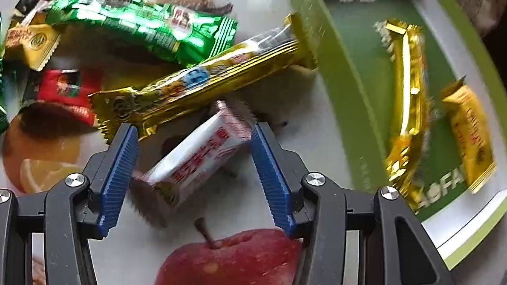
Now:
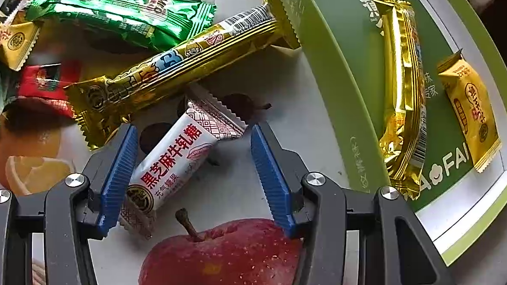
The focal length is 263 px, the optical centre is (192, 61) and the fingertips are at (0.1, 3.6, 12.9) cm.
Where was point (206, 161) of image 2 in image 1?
[225, 171]
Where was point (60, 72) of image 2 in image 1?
[81, 78]
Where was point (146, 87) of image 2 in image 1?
[174, 101]
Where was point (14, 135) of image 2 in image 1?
[30, 138]
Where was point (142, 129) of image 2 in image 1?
[164, 140]
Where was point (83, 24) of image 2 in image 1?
[108, 32]
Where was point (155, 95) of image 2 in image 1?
[180, 108]
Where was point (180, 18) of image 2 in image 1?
[203, 33]
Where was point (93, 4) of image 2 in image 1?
[118, 13]
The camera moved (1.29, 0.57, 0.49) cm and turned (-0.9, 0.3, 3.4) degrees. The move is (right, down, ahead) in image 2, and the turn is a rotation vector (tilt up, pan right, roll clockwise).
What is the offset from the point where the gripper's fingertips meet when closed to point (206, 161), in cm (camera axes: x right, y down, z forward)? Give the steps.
In image 1: (225, 171)
Lens distortion: too large to triangulate
Depth ≈ 12.1 cm
Right of the camera ≈ 0.7 cm
Down from the camera ≈ 4.9 cm
Offset = (right, down, depth) − fingertips = (0.7, 4.9, 12.1) − (0.1, 3.6, 12.9) = (0.6, 1.3, -0.8) cm
Between the fingers? yes
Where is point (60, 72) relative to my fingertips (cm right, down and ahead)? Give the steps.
In image 1: (81, 78)
Lens distortion: too large to triangulate
Depth ≈ 15.0 cm
Right of the camera ≈ -8.3 cm
Down from the camera ≈ 0.7 cm
Offset = (right, down, depth) − fingertips = (-8.3, 0.7, 15.0) − (0.1, 3.6, 12.9) = (-8.4, -2.9, 2.1) cm
Between the fingers? no
